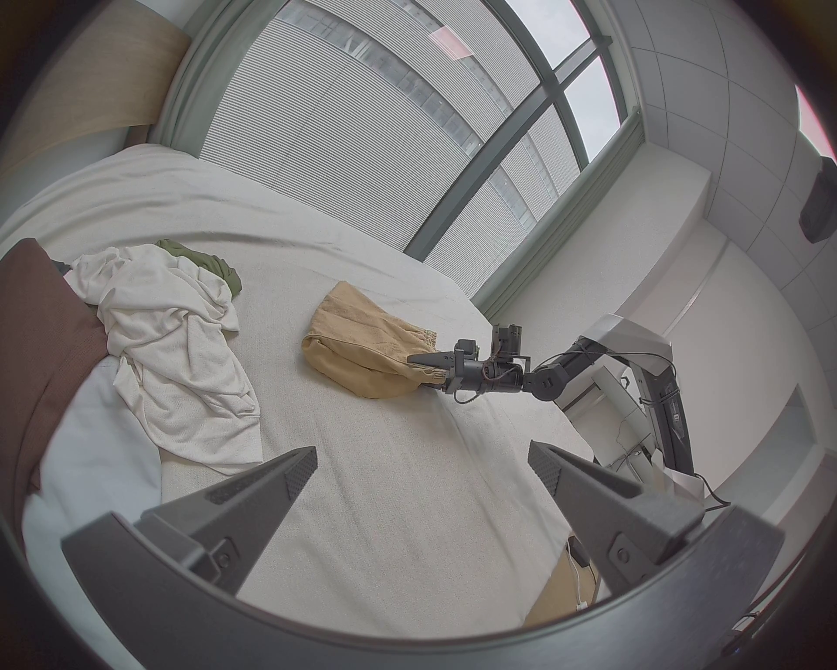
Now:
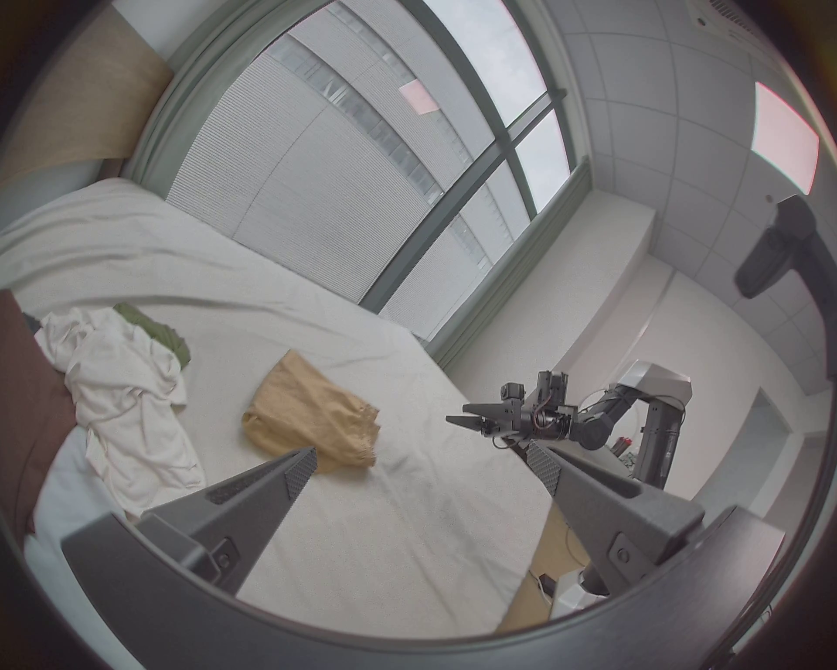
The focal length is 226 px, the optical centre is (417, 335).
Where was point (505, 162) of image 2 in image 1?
[551, 108]
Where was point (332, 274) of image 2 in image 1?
[374, 222]
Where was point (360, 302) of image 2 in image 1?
[404, 251]
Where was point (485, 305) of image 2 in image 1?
[531, 258]
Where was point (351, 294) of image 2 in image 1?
[394, 243]
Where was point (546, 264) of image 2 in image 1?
[596, 219]
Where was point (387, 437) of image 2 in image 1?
hidden
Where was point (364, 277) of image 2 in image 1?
[407, 225]
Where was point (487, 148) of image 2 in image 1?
[529, 95]
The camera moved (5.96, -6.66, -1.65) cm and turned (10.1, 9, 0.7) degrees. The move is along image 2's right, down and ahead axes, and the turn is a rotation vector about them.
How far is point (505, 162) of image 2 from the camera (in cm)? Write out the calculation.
Same point in image 1: (551, 108)
Lens distortion: too large to triangulate
Depth ≈ 138.7 cm
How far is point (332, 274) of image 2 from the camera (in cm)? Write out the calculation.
Same point in image 1: (374, 222)
Lens distortion: small
With the camera's turn undone = (374, 222) rotated by (-10.1, -9, -0.7) degrees = (339, 265)
Shift in y = 265 − 274 = -9 px, too small to triangulate
Depth ≈ 131.5 cm
